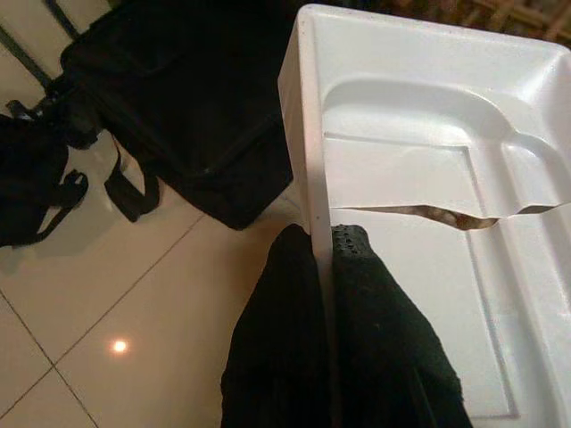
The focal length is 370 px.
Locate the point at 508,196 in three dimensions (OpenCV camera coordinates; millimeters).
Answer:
(95, -7, 153)

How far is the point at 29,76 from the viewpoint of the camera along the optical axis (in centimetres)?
76.2

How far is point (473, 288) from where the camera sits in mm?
134

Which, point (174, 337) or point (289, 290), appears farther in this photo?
point (174, 337)

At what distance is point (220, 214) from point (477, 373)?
588 mm

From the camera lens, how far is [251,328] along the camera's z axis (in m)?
0.063

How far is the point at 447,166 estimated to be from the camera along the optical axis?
160 mm

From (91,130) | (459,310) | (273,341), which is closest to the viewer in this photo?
(273,341)

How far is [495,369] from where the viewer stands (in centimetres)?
12.3

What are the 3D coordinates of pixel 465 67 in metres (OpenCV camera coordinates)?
(0.074, -0.061, 0.149)

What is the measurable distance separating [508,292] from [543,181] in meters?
0.057

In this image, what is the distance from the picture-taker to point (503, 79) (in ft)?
0.525

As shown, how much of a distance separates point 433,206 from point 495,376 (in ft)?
0.210

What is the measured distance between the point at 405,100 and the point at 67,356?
27.36 inches

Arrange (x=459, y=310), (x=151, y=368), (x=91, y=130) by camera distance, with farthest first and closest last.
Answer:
(x=91, y=130)
(x=151, y=368)
(x=459, y=310)

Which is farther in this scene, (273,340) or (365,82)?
(365,82)

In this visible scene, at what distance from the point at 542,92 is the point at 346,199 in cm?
10.5

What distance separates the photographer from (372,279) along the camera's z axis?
0.230 feet

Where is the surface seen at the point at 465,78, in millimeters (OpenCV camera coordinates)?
(77, -58, 156)

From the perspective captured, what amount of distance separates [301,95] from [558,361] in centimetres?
12.4

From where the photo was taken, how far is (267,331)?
0.062 m

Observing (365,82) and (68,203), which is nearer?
(365,82)

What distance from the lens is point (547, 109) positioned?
0.160 m
